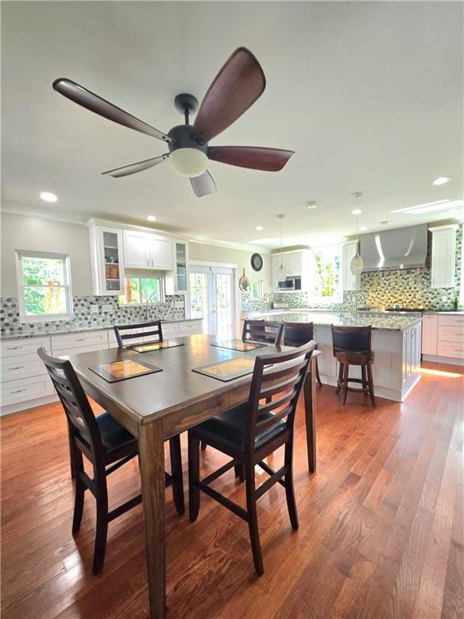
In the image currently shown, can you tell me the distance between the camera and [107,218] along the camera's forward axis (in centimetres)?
392

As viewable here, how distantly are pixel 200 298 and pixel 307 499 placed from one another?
432 centimetres

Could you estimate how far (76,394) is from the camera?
1143 mm

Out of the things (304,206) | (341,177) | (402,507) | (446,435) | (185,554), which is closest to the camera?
(185,554)

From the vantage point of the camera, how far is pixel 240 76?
3.25ft

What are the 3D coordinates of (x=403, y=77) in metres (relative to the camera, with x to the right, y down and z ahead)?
(0.98, -1.32, 1.46)

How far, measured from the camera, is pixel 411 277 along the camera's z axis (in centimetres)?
523

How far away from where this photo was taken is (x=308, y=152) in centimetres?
224

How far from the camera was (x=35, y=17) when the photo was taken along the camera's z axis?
1.10 m

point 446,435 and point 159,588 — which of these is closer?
point 159,588

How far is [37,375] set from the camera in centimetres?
313

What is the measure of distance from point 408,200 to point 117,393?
13.8 feet

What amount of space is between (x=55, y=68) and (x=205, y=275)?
4.34 meters

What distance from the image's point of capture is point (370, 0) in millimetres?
1075

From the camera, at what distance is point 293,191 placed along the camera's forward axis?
3.10 metres

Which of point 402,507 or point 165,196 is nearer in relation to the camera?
point 402,507

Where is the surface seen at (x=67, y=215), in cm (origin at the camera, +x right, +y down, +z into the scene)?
(-235, -134, 365)

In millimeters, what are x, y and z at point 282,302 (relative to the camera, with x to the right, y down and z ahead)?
(1426, -194, 7250)

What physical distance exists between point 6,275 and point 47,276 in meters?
0.45

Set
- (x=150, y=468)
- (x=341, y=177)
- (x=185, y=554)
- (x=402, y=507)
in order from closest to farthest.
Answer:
(x=150, y=468) < (x=185, y=554) < (x=402, y=507) < (x=341, y=177)

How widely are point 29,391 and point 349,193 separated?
460 cm

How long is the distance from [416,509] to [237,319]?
4897mm

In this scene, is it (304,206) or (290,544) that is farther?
(304,206)
